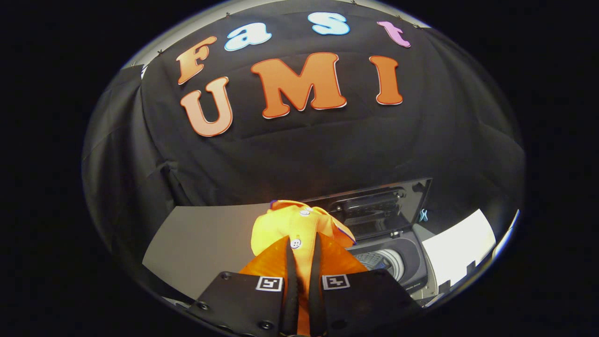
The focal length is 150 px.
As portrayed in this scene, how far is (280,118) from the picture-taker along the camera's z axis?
644 millimetres

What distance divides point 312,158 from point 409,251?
654 millimetres

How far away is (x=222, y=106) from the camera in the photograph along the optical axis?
1.916ft

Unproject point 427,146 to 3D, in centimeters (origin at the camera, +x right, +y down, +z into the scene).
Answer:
(80.9, -18.7, 71.4)

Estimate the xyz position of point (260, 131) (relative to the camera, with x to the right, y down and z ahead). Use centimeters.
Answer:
(-20.5, -21.8, 67.2)

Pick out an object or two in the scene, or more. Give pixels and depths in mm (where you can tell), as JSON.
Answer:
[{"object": "grey tabletop", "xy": [201, 243]}, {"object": "orange buttoned garment", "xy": [285, 224]}, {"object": "small blue clip", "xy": [423, 215], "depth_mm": 993}, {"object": "white sheet", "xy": [461, 248]}, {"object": "small washing machine", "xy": [402, 262]}]

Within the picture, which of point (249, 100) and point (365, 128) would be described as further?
point (365, 128)

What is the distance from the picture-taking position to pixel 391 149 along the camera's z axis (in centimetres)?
73.5

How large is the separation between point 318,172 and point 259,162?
1.039ft

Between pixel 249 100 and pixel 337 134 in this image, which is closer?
pixel 249 100

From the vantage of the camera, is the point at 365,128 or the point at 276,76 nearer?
the point at 276,76

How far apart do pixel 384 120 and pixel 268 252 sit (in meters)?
0.796

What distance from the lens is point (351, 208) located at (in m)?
0.345

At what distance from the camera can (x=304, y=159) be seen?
0.761m

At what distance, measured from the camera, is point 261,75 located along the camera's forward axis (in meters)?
0.516

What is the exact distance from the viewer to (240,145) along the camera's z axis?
709mm

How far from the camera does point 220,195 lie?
0.894 metres

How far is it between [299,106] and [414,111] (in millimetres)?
642
